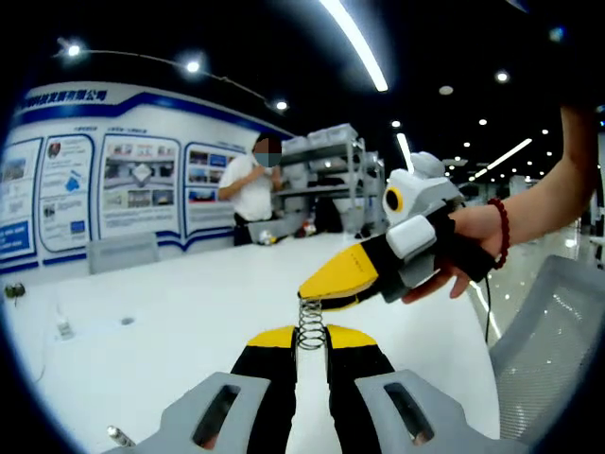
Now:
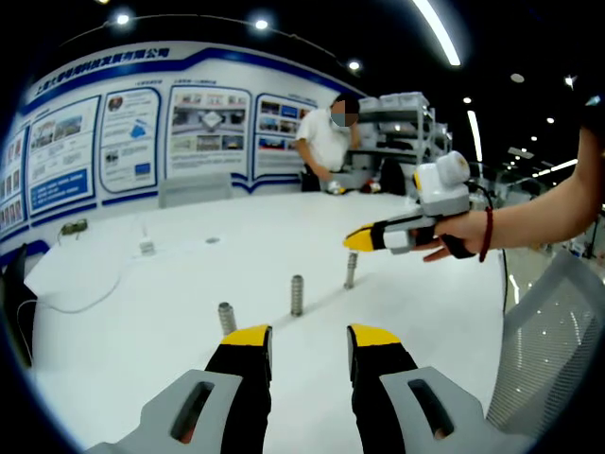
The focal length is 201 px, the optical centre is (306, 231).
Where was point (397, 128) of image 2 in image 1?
[327, 164]
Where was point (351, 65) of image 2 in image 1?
[278, 105]
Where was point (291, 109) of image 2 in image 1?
[220, 157]
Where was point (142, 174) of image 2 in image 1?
[77, 233]
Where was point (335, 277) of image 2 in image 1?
hidden
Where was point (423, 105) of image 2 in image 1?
[351, 137]
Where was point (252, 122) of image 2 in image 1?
[182, 174]
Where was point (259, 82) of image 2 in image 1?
[188, 130]
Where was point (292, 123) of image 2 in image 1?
[220, 172]
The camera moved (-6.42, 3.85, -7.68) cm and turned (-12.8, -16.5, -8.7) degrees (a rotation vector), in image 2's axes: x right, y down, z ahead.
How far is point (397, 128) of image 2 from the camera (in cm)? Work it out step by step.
Match in image 1: (327, 164)
Lens distortion: too large to triangulate
Estimated depth ≈ 334.9 cm
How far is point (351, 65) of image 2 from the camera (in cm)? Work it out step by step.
Match in image 1: (278, 105)
Lens distortion: too large to triangulate
Estimated depth ≈ 211.4 cm
